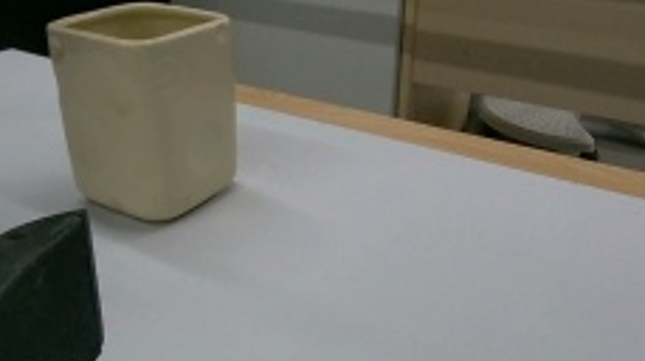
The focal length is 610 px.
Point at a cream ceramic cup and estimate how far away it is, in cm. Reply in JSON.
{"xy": [142, 54], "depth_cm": 30.1}
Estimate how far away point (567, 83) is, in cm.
142.7
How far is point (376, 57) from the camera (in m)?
1.606
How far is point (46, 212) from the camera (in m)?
0.364
